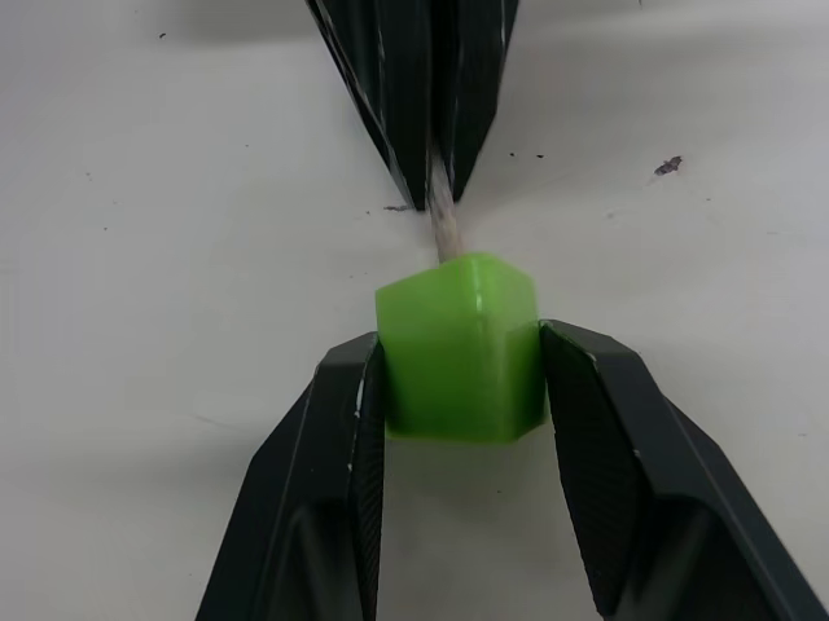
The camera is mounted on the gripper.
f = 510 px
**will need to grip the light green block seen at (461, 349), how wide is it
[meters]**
About 0.027 m

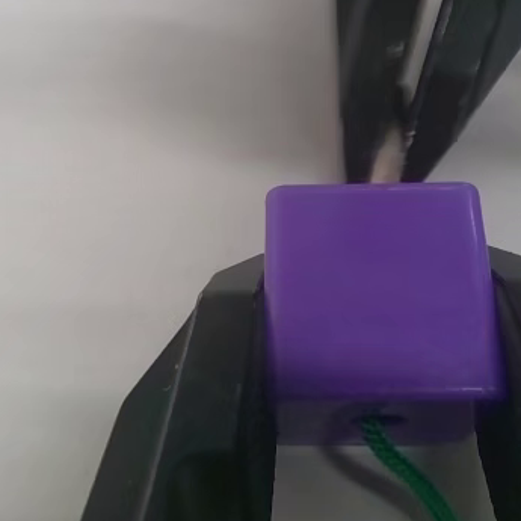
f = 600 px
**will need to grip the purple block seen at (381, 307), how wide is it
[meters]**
About 0.029 m

